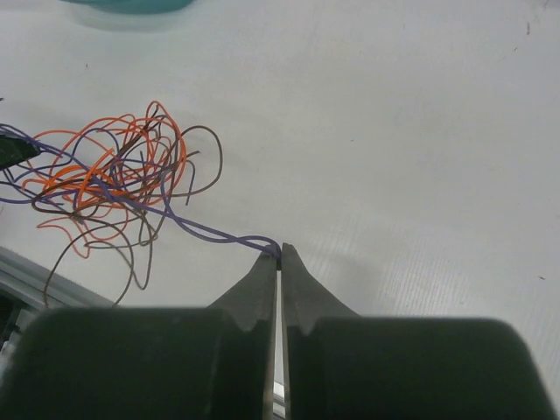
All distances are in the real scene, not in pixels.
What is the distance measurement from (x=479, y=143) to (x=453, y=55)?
0.100 m

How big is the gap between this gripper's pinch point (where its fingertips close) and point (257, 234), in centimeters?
22.4

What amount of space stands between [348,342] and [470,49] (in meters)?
0.417

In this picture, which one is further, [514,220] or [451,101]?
[451,101]

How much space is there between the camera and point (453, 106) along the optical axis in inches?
13.75

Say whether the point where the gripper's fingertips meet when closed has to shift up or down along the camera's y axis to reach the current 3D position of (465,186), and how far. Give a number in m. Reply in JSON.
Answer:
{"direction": "up", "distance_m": 0.040}

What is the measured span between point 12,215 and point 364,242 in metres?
0.462

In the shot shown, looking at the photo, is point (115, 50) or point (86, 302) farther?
point (115, 50)

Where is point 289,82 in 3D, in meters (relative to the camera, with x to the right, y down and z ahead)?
(0.005, -0.148, 0.396)

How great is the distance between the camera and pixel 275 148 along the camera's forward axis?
0.385 meters

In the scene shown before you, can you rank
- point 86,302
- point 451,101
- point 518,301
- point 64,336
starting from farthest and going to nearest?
1. point 86,302
2. point 451,101
3. point 518,301
4. point 64,336

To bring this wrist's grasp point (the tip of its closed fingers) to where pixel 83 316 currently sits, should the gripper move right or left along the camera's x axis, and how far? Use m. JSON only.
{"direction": "left", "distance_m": 0.019}

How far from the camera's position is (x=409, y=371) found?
30 mm

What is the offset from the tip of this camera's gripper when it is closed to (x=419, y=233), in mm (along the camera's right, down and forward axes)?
(133, 5, 184)

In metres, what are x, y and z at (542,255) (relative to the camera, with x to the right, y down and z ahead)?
(0.232, 0.041, 0.307)

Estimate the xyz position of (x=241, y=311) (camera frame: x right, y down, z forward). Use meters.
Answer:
(-0.010, 0.023, 0.078)

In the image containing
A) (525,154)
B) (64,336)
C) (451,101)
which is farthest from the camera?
(451,101)

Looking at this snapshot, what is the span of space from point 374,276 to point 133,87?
383 millimetres

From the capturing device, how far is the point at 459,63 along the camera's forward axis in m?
0.356

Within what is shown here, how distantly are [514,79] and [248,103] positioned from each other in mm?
279

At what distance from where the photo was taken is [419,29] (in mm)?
373

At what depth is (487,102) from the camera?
0.343 m

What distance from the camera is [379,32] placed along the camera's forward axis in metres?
0.383

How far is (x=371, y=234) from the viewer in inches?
13.54

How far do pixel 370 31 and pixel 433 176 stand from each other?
18.1 centimetres

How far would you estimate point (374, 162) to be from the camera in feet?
1.170

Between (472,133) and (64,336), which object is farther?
(472,133)
